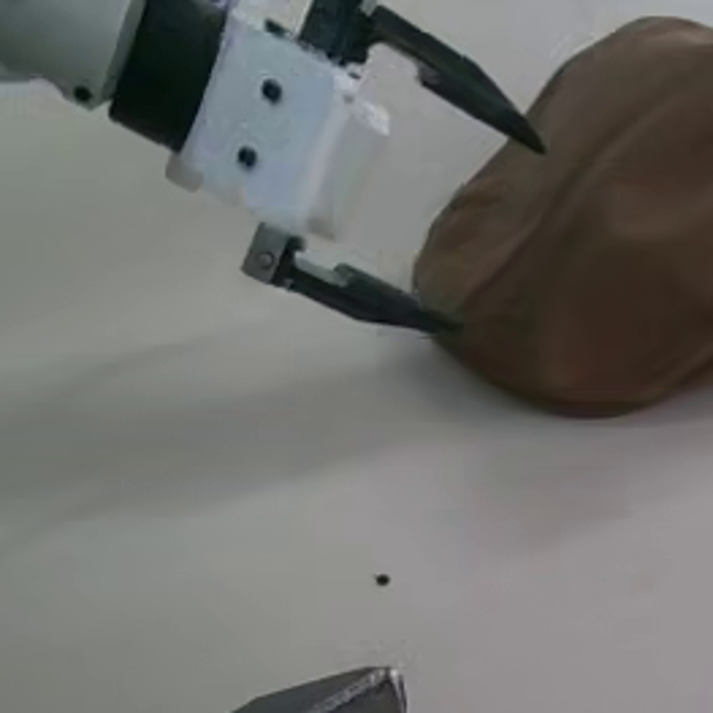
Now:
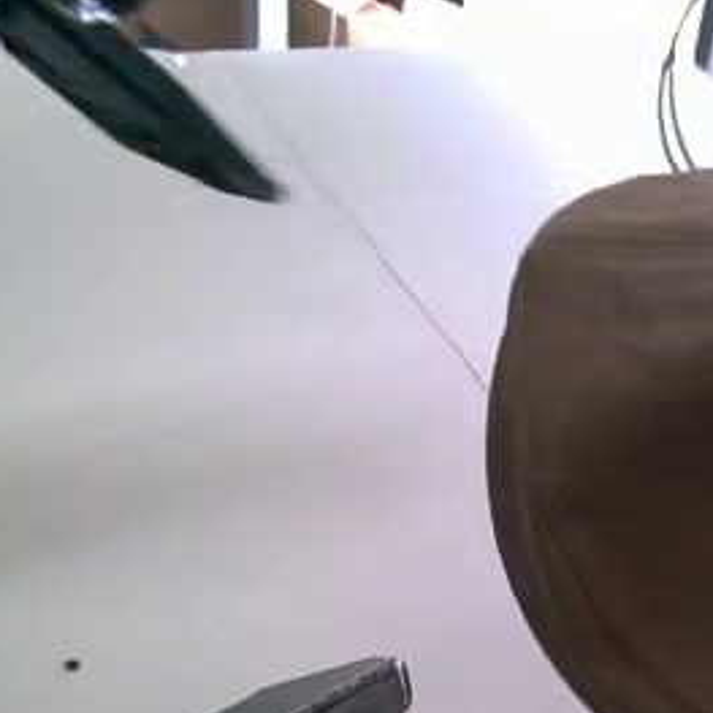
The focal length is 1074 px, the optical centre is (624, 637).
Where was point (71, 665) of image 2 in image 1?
[382, 580]
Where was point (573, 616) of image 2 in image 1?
moved
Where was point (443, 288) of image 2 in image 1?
out of view
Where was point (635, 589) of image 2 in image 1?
moved
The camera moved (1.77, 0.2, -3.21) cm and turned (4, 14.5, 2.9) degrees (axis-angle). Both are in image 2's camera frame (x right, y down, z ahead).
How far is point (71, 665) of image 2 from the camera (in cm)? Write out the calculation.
Match in image 1: (382, 580)
Lens distortion: small
Corrected for the turn = (382, 580) rotated by (-4, -14.5, -2.9) degrees = (72, 674)
Parallax in y = 674 − 665 = 9 px, too small to triangulate
Depth ≈ 39.7 cm
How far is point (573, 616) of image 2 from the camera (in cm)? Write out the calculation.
Match in image 1: it moved, so can't triangulate
Depth ≈ 17.8 cm
